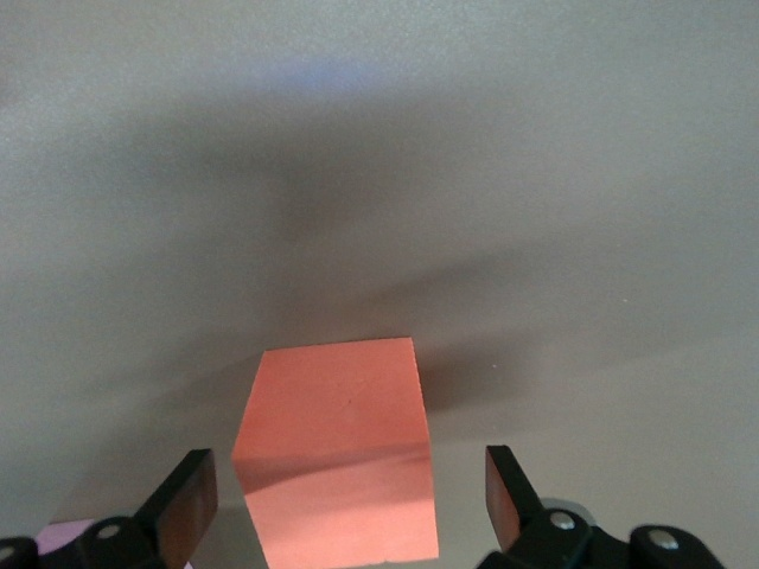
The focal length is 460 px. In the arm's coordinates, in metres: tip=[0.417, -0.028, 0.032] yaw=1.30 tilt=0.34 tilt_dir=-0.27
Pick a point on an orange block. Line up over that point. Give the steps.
Orange block: at (338, 458)
Where the gripper would land: (351, 453)
Offset right in the picture ≈ -0.002 m
Offset up in the picture ≈ 0.015 m
Picture right, in the arm's axes = (cos(yaw), sin(yaw)) = (cos(1.30), sin(1.30)) = (0.267, 0.964)
Picture up, in the arm's axes = (-sin(yaw), cos(yaw)) = (-0.964, 0.267)
Move = offset right × picture right + offset up × picture up = -0.002 × (0.267, 0.964) + 0.015 × (-0.964, 0.267) = (-0.015, 0.002) m
Goal = tip + move = (0.417, -0.028) + (-0.015, 0.002) = (0.402, -0.026) m
Distance to move = √((-0.015)² + 0.002²) = 0.015 m
Lined up before moving (within 0.02 m)? 0.015 < 0.02, so yes
